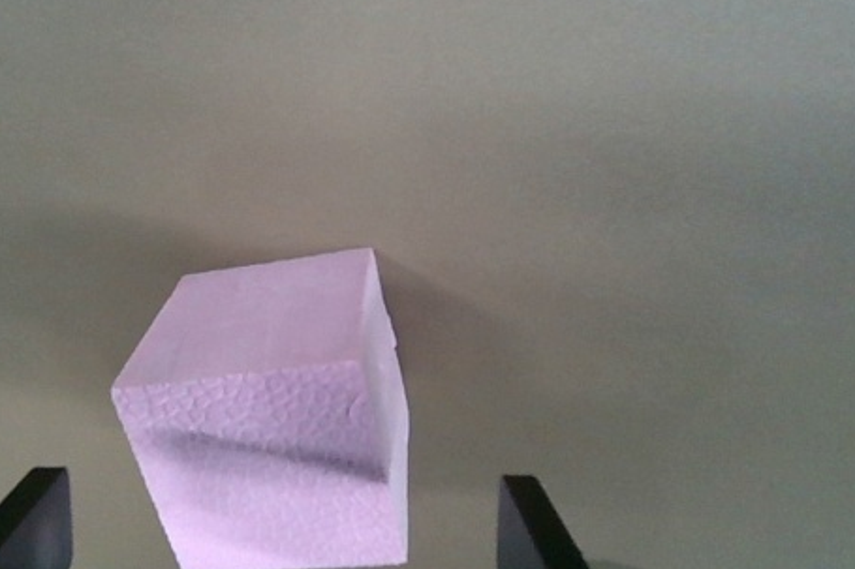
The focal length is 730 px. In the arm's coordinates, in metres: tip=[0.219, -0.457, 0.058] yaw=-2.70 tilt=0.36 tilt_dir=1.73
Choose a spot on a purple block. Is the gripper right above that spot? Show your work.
Purple block: at (260, 391)
Where the gripper would land: (288, 493)
Gap right in the picture: about -0.006 m
Gap up in the picture: about 0.028 m
Picture right, in the arm's axes = (cos(yaw), sin(yaw)) = (cos(-2.70), sin(-2.70)) = (-0.904, -0.427)
Picture up, in the arm's axes = (-sin(yaw), cos(yaw)) = (0.427, -0.904)
Move = gap right * picture right + gap up * picture up = -0.006 * (-0.904, -0.427) + 0.028 * (0.427, -0.904) = (0.017, -0.023) m
Target = tip + move = (0.219, -0.457) + (0.017, -0.023) = (0.236, -0.480) m
Length of the move = sqrt(0.017^2 + (-0.023)^2) = 0.029 m
Lined up (within 0.02 m)? 0.029 >= 0.02, so no
